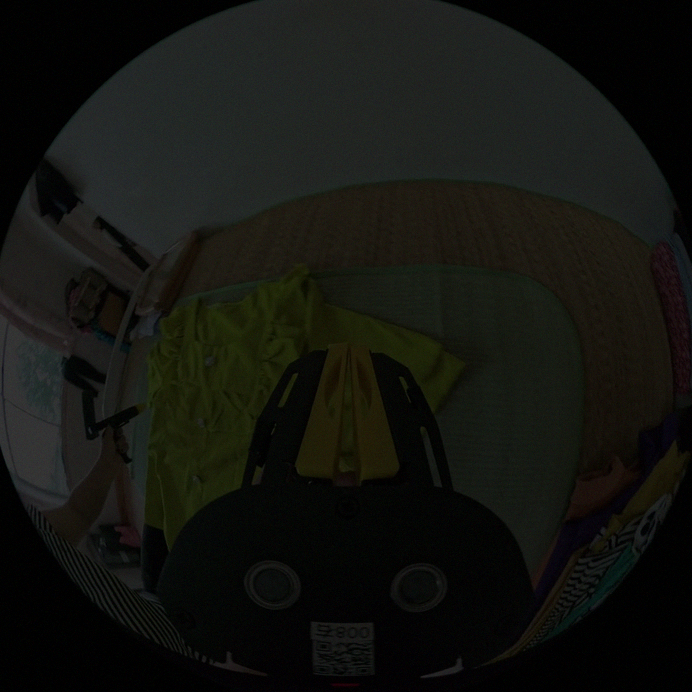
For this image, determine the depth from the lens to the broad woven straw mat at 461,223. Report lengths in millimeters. 320 mm.
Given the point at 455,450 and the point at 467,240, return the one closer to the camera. The point at 455,450.
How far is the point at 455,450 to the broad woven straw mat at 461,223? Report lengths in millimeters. 408 mm.
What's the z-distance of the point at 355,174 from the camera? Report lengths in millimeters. 428 mm.
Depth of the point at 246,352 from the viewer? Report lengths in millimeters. 375 mm.
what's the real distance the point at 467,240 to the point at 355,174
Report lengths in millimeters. 367 mm.
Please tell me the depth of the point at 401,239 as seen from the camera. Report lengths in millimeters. 350 mm.
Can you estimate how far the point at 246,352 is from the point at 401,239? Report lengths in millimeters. 378 mm.
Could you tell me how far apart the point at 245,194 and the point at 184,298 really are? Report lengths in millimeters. 428 mm.
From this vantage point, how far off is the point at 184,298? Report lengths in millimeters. 580 mm.
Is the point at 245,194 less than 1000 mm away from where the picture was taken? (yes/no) Yes.
